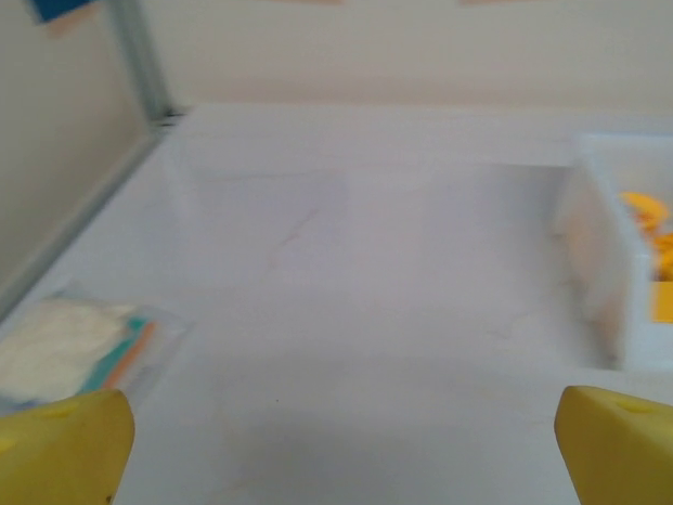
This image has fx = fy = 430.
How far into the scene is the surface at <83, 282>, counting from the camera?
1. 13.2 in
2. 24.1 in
1.

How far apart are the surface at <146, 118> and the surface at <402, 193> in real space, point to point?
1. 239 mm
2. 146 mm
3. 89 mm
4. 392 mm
4.

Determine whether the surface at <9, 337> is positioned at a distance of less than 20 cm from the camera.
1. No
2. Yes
1.

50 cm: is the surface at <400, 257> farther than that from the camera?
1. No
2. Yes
1.

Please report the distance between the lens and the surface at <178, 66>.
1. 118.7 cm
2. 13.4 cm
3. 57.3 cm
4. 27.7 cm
3.

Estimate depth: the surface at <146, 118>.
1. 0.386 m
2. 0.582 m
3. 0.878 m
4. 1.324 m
2.

